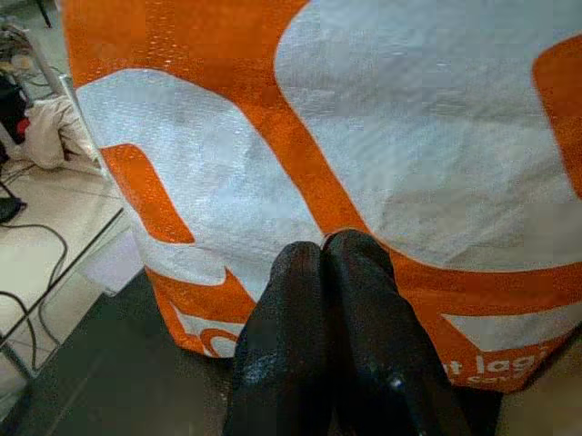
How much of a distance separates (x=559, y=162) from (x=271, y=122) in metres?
0.09

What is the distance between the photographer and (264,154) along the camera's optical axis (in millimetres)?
136

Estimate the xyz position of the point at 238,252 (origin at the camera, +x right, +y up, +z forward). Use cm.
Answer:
(-2.5, -1.9, 17.3)

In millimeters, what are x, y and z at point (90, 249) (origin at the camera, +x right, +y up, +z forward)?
(-203, -37, 366)

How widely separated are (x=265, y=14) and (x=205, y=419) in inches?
10.13

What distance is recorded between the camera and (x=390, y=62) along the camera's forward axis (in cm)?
10.0

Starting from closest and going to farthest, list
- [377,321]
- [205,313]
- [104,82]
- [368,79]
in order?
[377,321] → [368,79] → [104,82] → [205,313]

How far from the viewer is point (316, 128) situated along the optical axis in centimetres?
12.1

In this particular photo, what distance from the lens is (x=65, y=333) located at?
1.006 ft

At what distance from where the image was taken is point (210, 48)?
118 millimetres

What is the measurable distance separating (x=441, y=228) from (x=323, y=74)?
0.225ft

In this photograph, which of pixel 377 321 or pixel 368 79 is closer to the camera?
pixel 377 321

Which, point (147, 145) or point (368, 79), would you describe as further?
point (147, 145)

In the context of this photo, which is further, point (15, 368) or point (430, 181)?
point (15, 368)

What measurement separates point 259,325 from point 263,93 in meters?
0.08

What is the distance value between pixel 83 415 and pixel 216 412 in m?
0.10

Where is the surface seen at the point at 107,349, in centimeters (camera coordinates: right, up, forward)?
(-14.9, -11.2, 29.4)

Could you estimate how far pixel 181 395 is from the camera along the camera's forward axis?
265 mm

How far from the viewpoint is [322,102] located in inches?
4.50

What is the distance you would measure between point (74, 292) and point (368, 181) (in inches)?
12.57

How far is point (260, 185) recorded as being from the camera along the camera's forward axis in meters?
0.14

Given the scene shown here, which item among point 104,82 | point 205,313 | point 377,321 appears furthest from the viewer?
point 205,313

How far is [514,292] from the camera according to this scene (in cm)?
14.9
